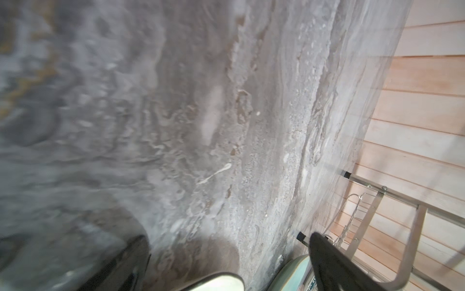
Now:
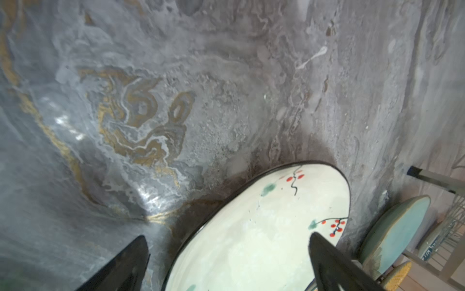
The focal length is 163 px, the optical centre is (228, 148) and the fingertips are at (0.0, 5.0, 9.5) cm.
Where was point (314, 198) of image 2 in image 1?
out of view
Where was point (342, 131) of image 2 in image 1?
[244, 224]
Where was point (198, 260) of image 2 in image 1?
out of view
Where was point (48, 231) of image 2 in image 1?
out of view
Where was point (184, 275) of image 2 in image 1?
out of view
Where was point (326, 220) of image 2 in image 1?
out of view
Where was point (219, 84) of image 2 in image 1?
[80, 216]
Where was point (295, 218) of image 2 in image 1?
out of view
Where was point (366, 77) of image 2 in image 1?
[266, 181]
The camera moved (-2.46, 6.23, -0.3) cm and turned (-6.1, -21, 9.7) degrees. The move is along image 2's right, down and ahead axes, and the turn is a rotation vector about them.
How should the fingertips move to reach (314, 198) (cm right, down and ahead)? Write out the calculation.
Match in image 1: out of view, so can't triangulate
Depth by eye: about 15.9 cm
Right of the camera: about 8.4 cm
Down from the camera: about 4.6 cm
Offset = (right, down, depth) - fingertips = (8.4, 4.6, 15.9) - (0.0, 5.0, 9.5) = (8.4, -0.4, 6.4) cm
Between the fingers? no
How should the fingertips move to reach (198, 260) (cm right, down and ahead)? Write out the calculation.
Match in image 1: out of view, so can't triangulate
Depth by eye: about 12.0 cm
Right of the camera: about -2.2 cm
Down from the camera: about 7.7 cm
Offset = (right, down, depth) - fingertips = (-2.2, 7.7, 12.0) - (0.0, 5.0, 9.5) = (-2.2, 2.7, 2.5) cm
Between the fingers? no
